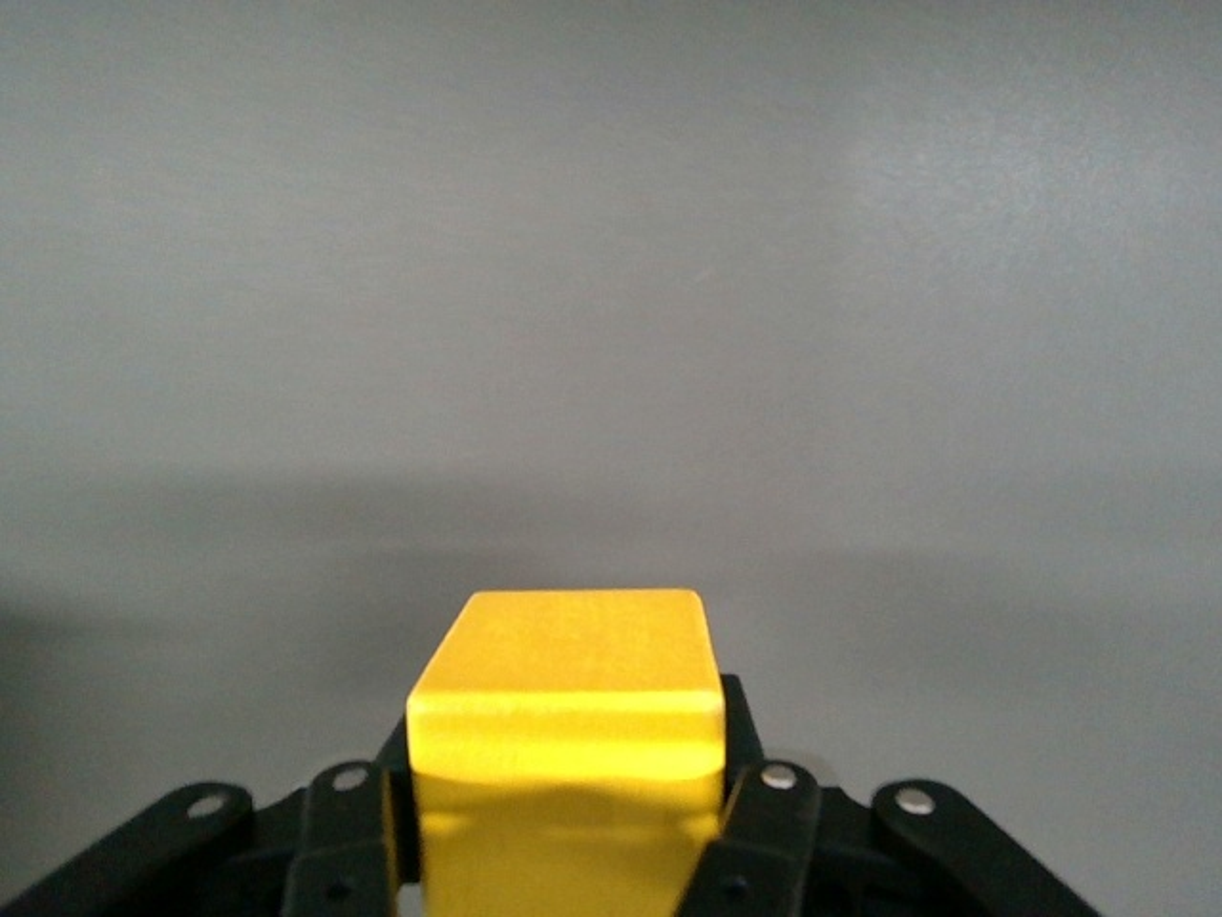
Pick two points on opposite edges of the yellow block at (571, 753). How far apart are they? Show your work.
Physical size ≈ 5.0 cm
Opposite edges: (411, 753), (722, 753)
Apparent size = 722 - 411 = 311 px
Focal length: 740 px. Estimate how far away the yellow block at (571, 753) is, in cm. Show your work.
Distance from the camera = focal length * physical size / apparent size = 740 * 5.0 / 311 = 11.9 cm
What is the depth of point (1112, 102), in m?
0.287
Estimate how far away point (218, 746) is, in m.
0.368
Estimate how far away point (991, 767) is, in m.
0.348
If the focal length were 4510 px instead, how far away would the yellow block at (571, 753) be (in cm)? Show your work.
Distance from the camera = focal length * physical size / apparent size = 4510 * 5.0 / 311 = 72.5 cm
